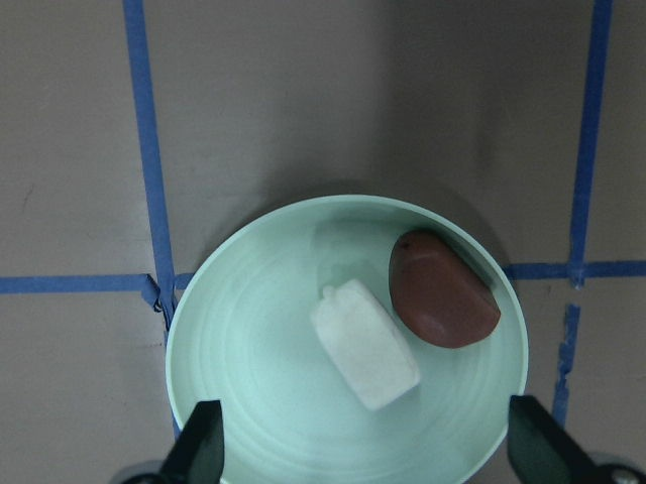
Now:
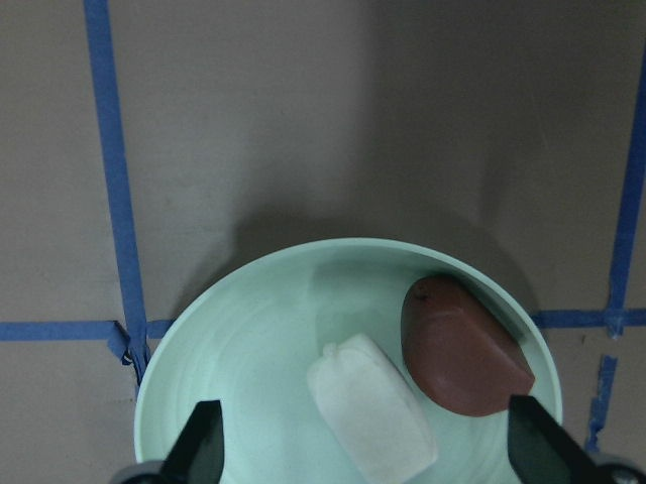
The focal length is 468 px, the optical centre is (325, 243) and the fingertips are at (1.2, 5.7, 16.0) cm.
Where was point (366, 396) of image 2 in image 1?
[358, 326]
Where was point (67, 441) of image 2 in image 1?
[105, 381]
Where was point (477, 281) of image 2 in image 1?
[454, 234]
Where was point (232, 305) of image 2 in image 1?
[246, 258]
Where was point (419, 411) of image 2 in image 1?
[403, 340]
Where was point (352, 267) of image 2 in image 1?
[348, 224]
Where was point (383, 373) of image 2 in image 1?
[372, 307]
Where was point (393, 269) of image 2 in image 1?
[382, 225]
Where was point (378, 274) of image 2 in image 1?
[369, 230]
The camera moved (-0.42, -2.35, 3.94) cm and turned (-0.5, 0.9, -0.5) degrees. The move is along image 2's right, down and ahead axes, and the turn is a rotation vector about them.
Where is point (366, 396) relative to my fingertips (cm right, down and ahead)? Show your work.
In image 1: (358, 326)
Lens distortion: small
With the camera's turn undone = (358, 326) rotated by (0.5, -0.9, 0.5) degrees = (350, 322)
Parallax in y = 322 − 396 = -74 px
Pixels from centre = 322 − 243 = 79 px
Depth = (focal length × move down − pixels from centre × move ahead) ÷ parallax = (468 × (-2.35) − 79 × 3.94) ÷ (-74) = (-1099.8 − 311.26) ÷ (-74) = -1411.06 ÷ (-74) = 19.1 cm
Right of the camera = (x − centre x) × depth ÷ focal length = (366 − 325) × 19.1 ÷ 468 = 1.7 cm
Down from the camera = (y − centre y) × depth ÷ focal length = (396 − 243) × 19.1 ÷ 468 = 6.2 cm
From the fingertips = (right, down, depth) − fingertips = (1.7, 6.2, 19.1) − (1.2, 5.7, 16.0) = (0.5, 0.5, 3.1) cm
Between the fingers? no
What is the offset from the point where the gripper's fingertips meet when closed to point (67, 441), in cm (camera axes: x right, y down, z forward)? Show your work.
In image 1: (105, 381)
Lens distortion: small
With the camera's turn undone = (105, 381) rotated by (0.5, -0.9, 0.5) degrees = (95, 376)
Parallax in y = 376 − 441 = -65 px
Pixels from centre = 376 − 243 = 133 px
Depth = (focal length × move down − pixels from centre × move ahead) ÷ parallax = (468 × (-2.35) − 133 × 3.94) ÷ (-65) = (-1099.8 − 524.02) ÷ (-65) = -1623.82 ÷ (-65) = 25.0 cm
Right of the camera = (x − centre x) × depth ÷ focal length = (67 − 325) × 25.0 ÷ 468 = -13.8 cm
Down from the camera = (y − centre y) × depth ÷ focal length = (441 − 243) × 25.0 ÷ 468 = 10.6 cm
From the fingertips = (right, down, depth) − fingertips = (-13.8, 10.6, 25.0) − (1.2, 5.7, 16.0) = (-15.0, 4.9, 9.0) cm
Between the fingers? no
